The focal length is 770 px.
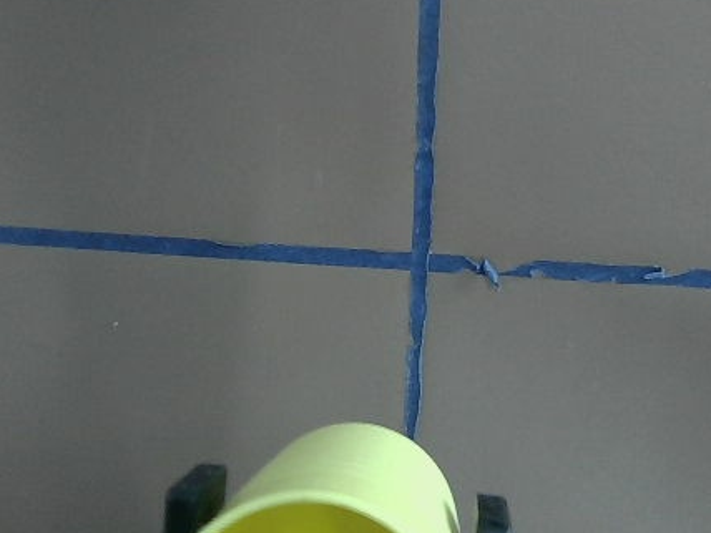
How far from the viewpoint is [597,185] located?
1.245 ft

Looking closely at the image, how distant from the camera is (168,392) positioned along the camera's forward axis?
441mm

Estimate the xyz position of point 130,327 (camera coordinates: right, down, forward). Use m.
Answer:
(-0.123, 0.034, 0.433)

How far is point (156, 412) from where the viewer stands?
17.51 inches

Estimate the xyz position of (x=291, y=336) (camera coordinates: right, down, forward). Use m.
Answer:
(-0.035, 0.038, 0.422)

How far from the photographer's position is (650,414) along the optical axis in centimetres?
40.7

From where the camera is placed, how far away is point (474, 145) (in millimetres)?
383

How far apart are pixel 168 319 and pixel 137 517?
126 mm

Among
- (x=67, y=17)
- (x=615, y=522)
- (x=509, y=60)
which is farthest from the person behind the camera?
(x=615, y=522)

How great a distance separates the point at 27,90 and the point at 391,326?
0.735ft

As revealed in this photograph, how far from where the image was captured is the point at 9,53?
1.320ft

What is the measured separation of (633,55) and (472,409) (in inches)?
7.97

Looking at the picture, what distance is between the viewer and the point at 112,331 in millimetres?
435

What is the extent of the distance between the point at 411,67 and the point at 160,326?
19.5 centimetres

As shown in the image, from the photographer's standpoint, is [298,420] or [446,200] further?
[298,420]

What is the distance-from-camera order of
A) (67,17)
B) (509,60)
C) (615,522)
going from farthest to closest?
(615,522) > (67,17) > (509,60)

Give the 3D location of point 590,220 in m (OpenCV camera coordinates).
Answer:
(0.120, -0.024, 0.384)

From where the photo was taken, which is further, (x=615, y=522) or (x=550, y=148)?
(x=615, y=522)

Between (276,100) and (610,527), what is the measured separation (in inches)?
11.72

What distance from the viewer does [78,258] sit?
427 millimetres

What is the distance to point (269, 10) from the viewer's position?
14.92 inches

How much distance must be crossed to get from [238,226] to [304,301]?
5.3cm
